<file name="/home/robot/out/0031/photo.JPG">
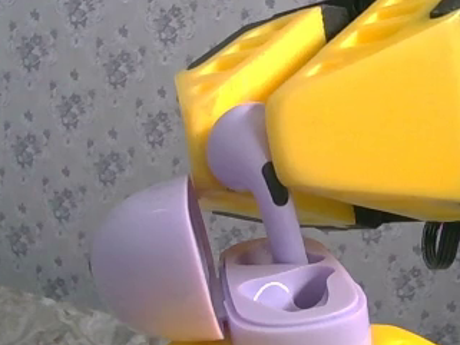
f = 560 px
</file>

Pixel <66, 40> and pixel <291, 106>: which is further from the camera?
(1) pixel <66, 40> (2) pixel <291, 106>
(1)
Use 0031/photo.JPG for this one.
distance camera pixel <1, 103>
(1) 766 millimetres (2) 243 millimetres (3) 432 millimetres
(1)
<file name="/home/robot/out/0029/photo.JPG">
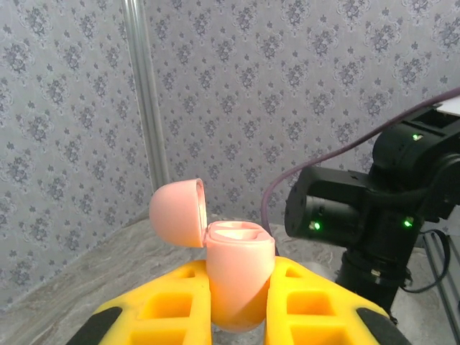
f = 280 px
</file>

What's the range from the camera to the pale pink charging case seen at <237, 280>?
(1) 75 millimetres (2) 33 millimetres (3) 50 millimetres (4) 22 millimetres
(1)
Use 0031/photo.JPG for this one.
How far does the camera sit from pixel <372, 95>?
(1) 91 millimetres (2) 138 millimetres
(1)
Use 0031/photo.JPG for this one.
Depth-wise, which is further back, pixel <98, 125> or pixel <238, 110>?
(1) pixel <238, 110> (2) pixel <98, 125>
(2)
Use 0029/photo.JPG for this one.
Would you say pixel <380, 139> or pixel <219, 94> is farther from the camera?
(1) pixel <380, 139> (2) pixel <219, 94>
(2)
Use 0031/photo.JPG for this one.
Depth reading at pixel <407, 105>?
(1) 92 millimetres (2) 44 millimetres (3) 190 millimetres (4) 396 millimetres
(1)
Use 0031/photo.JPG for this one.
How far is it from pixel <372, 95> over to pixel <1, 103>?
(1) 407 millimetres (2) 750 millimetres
(2)
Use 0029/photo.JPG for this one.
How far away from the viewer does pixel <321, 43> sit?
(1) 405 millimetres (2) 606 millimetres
(2)
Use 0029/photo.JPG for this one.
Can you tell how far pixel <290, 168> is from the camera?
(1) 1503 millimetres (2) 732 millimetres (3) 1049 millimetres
(2)
